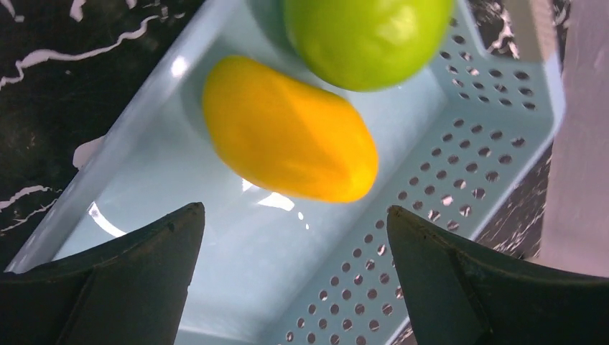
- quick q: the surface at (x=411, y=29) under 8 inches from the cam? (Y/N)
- Y
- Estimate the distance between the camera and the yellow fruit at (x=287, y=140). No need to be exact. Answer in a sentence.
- Measured from the camera, the yellow fruit at (x=287, y=140) is 6 inches away.
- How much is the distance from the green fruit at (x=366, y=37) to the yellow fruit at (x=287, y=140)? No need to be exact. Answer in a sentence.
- The actual distance between the green fruit at (x=366, y=37) and the yellow fruit at (x=287, y=140) is close to 2 inches.
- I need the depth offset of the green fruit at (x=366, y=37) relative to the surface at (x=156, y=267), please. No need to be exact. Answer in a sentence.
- Along the optical axis, the green fruit at (x=366, y=37) is offset behind the surface at (x=156, y=267) by 1 inch.
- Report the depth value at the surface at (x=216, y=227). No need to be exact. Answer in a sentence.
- Along the camera's viewing axis, the surface at (x=216, y=227) is 8 inches out.
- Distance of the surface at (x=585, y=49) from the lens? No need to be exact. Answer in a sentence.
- The z-distance from the camera to the surface at (x=585, y=49) is 13 inches.
